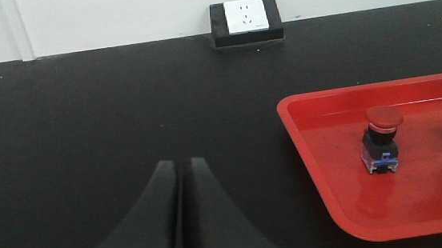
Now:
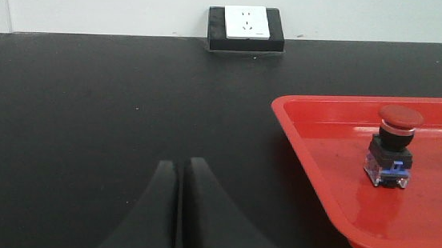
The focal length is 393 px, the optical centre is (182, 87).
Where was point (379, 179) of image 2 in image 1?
[372, 168]
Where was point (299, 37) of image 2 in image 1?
[297, 17]
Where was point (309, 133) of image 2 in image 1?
[312, 127]
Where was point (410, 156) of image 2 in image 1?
[396, 147]
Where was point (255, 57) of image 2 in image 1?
[258, 49]
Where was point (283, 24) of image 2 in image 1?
[280, 10]
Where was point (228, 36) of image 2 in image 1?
[230, 32]
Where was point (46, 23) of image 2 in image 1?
[64, 45]
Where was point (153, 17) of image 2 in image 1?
[159, 22]
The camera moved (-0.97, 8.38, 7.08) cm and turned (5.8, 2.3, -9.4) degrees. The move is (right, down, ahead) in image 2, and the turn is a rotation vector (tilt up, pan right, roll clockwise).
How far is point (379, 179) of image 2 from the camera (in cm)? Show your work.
In image 1: (372, 168)
Lens distortion: small
Corrected for the turn = (372, 168) rotated by (-5.8, -2.3, 9.4) degrees = (339, 238)
Disparity in y = 238 - 179 = 59 px
Pixels from centre = 238 - 87 = 151 px
Depth = (focal length * move down - pixels from centre * move ahead) / disparity = (393 * 8.38 - 151 * 7.08) / 59 = (3293.34 - 1069.08) / 59 = 2224.26 / 59 = 37.7 cm
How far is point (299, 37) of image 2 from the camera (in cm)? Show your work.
In image 1: (297, 17)
Lens distortion: small
Corrected for the turn = (297, 17) rotated by (-5.8, -2.3, 9.4) degrees = (285, 76)
Disparity in y = 76 - 37 = 39 px
Pixels from centre = 76 - 87 = -11 px
Depth = (focal length * move down - pixels from centre * move ahead) / disparity = (393 * 8.38 - (-11) * 7.08) / 39 = (3293.34 - (-77.88)) / 39 = 3371.22 / 39 = 86.4 cm
